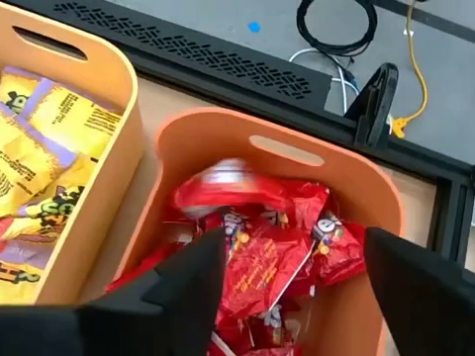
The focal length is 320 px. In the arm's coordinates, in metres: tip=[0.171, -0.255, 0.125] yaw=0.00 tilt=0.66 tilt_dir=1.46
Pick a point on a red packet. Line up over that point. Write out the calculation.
Red packet: at (339, 262)
Spot straight below the gripper: (275, 250)
Offset right in the image ≈ 0.038 m
Offset up in the image ≈ -0.007 m
Image right, in the arm's axes = (cos(yaw), sin(yaw)) = (cos(0.00), sin(0.00)) = (1.000, 0.000)
Image up, in the arm's axes = (-sin(yaw), cos(yaw)) = (0.000, 1.000)
Move = offset right × image right + offset up × image up = 0.038 × (1.000, 0.000) + (-0.007) × (0.000, 1.000) = (0.038, -0.007) m
New position = tip + move = (0.171, -0.255) + (0.038, -0.007) = (0.209, -0.262) m
Length of the move = √(0.038² + (-0.007)²) = 0.039 m
Lined up already (within 0.02 m)? 0.039 ≥ 0.02, so no
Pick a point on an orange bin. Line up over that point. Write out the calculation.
Orange bin: at (212, 133)
Spot straight below the gripper: (275, 250)
Offset right in the image ≈ -0.038 m
Offset up in the image ≈ 0.068 m
Image right, in the arm's axes = (cos(yaw), sin(yaw)) = (cos(0.00), sin(0.00)) = (1.000, 0.000)
Image up, in the arm's axes = (-sin(yaw), cos(yaw)) = (0.000, 1.000)
Move = offset right × image right + offset up × image up = -0.038 × (1.000, 0.000) + 0.068 × (0.000, 1.000) = (-0.038, 0.068) m
New position = tip + move = (0.171, -0.255) + (-0.038, 0.068) = (0.133, -0.187) m
Length of the move = √((-0.038)² + 0.068²) = 0.078 m
Lined up already (within 0.02 m)? 0.078 ≥ 0.02, so no
